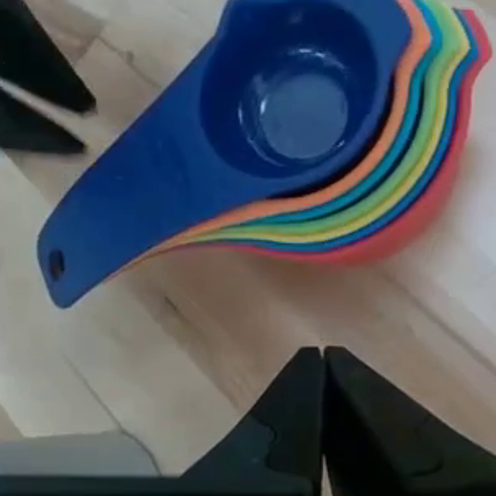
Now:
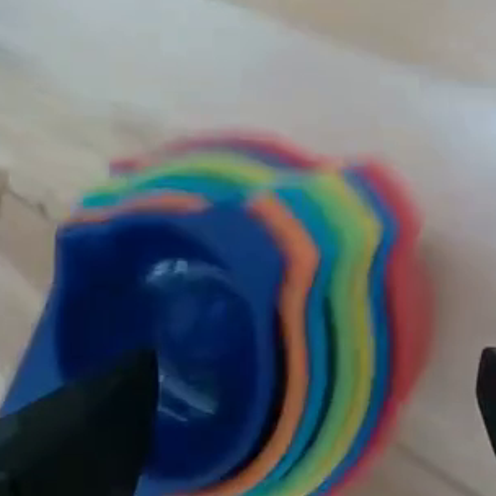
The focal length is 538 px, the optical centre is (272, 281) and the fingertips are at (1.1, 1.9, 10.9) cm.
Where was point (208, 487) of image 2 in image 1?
[297, 192]
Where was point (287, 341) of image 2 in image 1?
[396, 90]
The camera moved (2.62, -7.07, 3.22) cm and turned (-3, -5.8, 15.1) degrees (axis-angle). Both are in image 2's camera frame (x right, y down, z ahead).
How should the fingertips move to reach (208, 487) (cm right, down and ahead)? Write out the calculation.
Match in image 1: (297, 192)
Lens distortion: small
With the camera's turn undone = (297, 192) rotated by (3, 5.8, -15.1) degrees = (324, 152)
Parallax in y = 152 − 487 = -335 px
Pixels from centre = 152 − 281 = -129 px
Depth = (focal length × move down − pixels from centre × move ahead) / parallax = (538 × (-7.07) − (-129) × 3.22) / (-335) = (-3803.66 − (-415.38)) / (-335) = -3388.28 / (-335) = 10.1 cm
Right of the camera = (x − centre x) × depth / focal length = (208 − 272) × 10.1 / 538 = -1.2 cm
Down from the camera = (y − centre y) × depth / focal length = (487 − 281) × 10.1 / 538 = 3.9 cm
Offset = (right, down, depth) − fingertips = (-1.2, 3.9, 10.1) − (1.1, 1.9, 10.9) = (-2.3, 2.0, -0.8) cm
Between the fingers? maybe
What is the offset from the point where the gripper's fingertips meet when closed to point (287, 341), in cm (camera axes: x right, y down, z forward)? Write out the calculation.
Match in image 1: (396, 90)
Lens distortion: small
With the camera's turn undone = (396, 90) rotated by (3, 5.8, -15.1) degrees = (397, 18)
Parallax in y = 18 − 341 = -323 px
Pixels from centre = 18 − 281 = -263 px
Depth = (focal length × move down − pixels from centre × move ahead) / parallax = (538 × (-7.07) − (-263) × 3.22) / (-323) = (-3803.66 − (-846.86)) / (-323) = -2956.8 / (-323) = 9.2 cm
Right of the camera = (x − centre x) × depth / focal length = (287 − 272) × 9.2 / 538 = 0.3 cm
Down from the camera = (y − centre y) × depth / focal length = (341 − 281) × 9.2 / 538 = 1.0 cm
Offset = (right, down, depth) − fingertips = (0.3, 1.0, 9.2) − (1.1, 1.9, 10.9) = (-0.8, -0.9, -1.7) cm
Between the fingers? maybe
